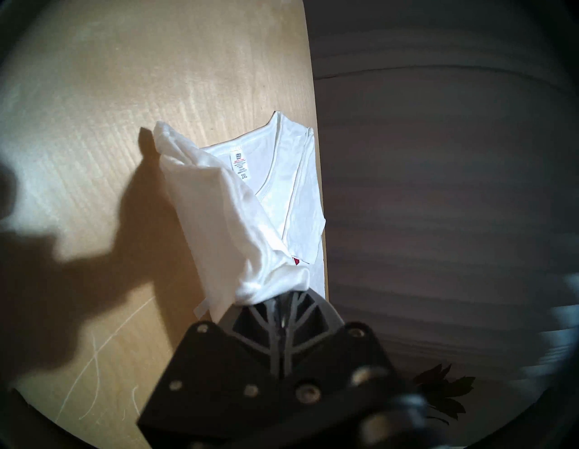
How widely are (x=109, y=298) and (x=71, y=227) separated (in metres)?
0.05

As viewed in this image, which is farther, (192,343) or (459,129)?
(459,129)

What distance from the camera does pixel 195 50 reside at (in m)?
0.16

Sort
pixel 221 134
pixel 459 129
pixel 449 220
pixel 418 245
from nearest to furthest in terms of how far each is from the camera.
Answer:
pixel 221 134 < pixel 459 129 < pixel 449 220 < pixel 418 245

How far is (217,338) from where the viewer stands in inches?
2.86

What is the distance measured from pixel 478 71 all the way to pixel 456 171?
378 millimetres

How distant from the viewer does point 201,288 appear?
0.20 metres

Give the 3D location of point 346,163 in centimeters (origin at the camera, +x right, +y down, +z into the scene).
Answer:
(26.2, -26.0, 93.9)

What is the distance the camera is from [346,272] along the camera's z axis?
1208mm

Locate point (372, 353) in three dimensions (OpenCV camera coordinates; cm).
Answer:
(2.7, 4.1, 6.5)

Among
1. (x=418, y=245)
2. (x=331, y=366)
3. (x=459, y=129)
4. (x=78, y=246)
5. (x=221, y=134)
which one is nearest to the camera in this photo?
(x=331, y=366)

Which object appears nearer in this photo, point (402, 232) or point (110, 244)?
point (110, 244)

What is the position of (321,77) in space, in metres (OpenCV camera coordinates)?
(0.143, -0.584, 0.827)

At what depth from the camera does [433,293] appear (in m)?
1.04

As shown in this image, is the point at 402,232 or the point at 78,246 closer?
the point at 78,246

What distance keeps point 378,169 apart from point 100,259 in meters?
0.95

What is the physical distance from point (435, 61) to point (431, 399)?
1642 mm

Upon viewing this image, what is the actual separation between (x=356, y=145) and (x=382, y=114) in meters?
0.15

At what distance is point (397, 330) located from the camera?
4.087ft

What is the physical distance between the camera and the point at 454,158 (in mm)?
751

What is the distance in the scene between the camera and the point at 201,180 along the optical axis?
0.12 meters

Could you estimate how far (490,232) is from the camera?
2.609 feet

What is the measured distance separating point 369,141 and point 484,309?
103.2cm
